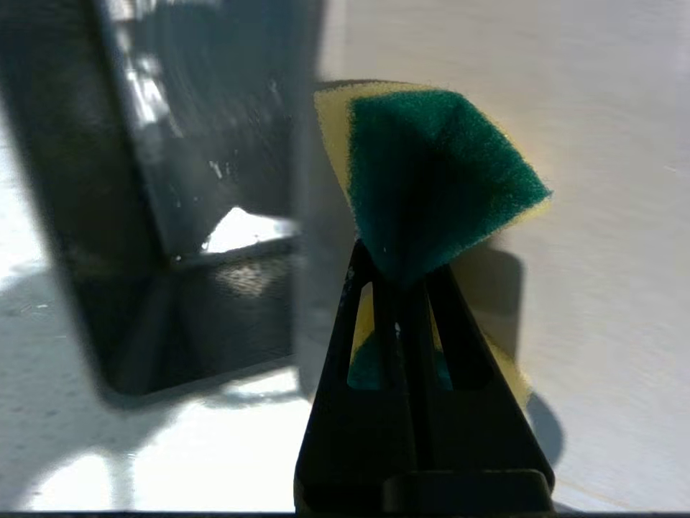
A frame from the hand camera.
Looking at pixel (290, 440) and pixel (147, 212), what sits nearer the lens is pixel (290, 440).
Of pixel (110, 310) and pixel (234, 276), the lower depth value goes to pixel (110, 310).
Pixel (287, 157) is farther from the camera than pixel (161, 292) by 7 cm.
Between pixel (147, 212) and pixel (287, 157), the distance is 13 cm.
